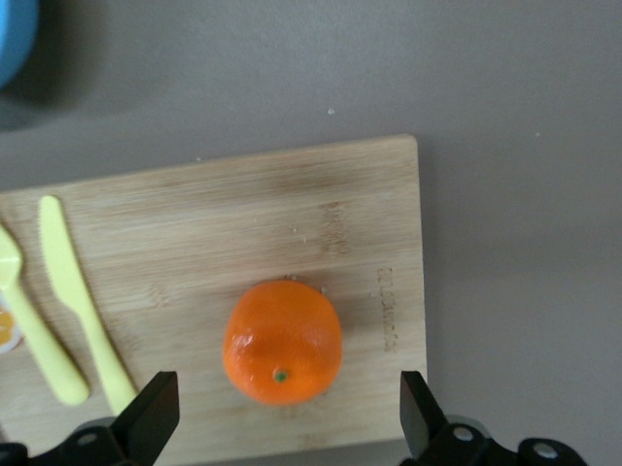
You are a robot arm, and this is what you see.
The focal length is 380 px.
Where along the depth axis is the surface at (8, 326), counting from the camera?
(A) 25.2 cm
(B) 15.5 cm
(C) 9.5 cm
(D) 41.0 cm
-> A
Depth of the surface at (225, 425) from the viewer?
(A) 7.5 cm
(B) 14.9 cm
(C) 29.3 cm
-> C
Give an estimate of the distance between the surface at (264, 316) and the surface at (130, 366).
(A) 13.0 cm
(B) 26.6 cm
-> A
